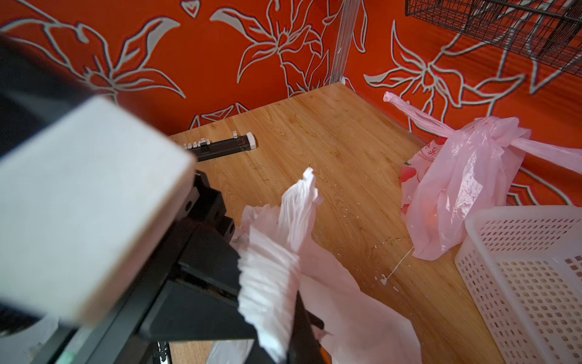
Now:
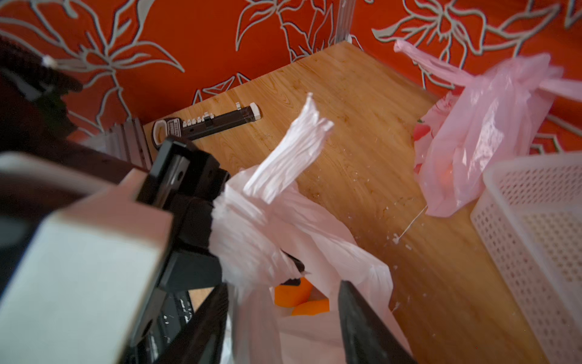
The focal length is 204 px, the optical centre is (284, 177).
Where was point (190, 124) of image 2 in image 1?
[185, 149]
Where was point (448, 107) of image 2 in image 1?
[432, 154]
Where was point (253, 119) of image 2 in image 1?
[248, 148]
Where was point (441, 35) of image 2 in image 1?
[425, 87]
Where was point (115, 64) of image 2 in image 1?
[118, 87]
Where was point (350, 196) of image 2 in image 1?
[339, 232]
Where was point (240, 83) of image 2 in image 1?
[238, 112]
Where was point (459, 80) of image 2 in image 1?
[441, 132]
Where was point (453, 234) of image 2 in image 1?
[439, 277]
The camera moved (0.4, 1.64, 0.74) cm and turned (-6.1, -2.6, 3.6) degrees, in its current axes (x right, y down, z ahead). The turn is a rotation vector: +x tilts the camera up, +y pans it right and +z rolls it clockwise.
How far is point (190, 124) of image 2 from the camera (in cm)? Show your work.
Match in image 1: (185, 149)
Lens distortion: small
Corrected for the turn = (185, 149) rotated by (6.1, 2.6, -3.6) degrees = (192, 133)
Parallax in y = 133 - 124 = 9 px, too small to triangulate
Estimated depth ≈ 52.4 cm
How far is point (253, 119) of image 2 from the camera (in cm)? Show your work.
Match in image 1: (248, 148)
Lens distortion: small
Corrected for the turn = (248, 148) rotated by (6.1, 2.6, -3.6) degrees = (254, 128)
Parallax in y = 128 - 119 = 9 px, too small to triangulate
Estimated depth ≈ 53.5 cm
